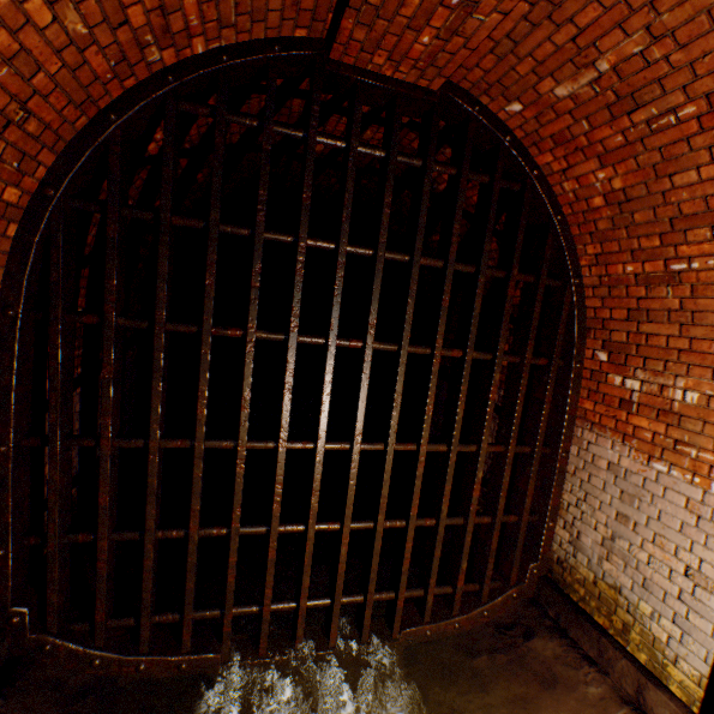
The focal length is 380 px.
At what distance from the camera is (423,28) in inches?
87.7

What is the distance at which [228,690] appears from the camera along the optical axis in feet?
9.90

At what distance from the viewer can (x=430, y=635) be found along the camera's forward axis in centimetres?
354

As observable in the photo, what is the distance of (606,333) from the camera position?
10.9ft

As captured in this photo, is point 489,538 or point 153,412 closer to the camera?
point 153,412

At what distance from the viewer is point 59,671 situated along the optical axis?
266 cm

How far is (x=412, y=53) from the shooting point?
2449 millimetres

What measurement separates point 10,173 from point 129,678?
3.48 metres

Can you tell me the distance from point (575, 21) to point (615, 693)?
14.7 feet

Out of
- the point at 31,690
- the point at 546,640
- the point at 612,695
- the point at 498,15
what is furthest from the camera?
the point at 546,640

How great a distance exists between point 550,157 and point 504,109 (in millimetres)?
507

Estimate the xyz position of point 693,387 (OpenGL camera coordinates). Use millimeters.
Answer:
(2345, -214, -2701)

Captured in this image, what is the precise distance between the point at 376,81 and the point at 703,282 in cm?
258

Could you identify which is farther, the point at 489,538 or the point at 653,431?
the point at 489,538

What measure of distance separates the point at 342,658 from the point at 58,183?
418cm

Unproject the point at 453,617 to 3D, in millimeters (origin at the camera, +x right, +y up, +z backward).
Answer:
(912, -2490, -3634)

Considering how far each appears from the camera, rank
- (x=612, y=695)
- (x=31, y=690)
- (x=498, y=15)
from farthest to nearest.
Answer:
1. (x=612, y=695)
2. (x=31, y=690)
3. (x=498, y=15)

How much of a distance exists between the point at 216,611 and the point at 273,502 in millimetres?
1039

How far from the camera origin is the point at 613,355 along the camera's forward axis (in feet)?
10.7

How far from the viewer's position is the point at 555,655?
3.26m

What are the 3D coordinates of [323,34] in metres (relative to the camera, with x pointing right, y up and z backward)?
(-0.22, 2.09, -2.52)

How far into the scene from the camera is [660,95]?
2163 mm

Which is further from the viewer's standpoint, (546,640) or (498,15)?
(546,640)
